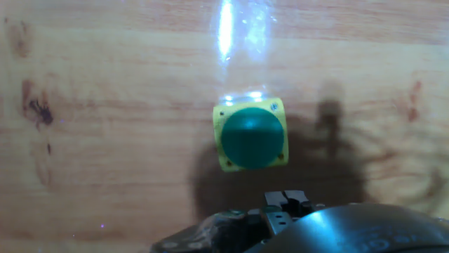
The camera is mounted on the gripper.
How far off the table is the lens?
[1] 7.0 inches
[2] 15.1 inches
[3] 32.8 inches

[2] 15.1 inches

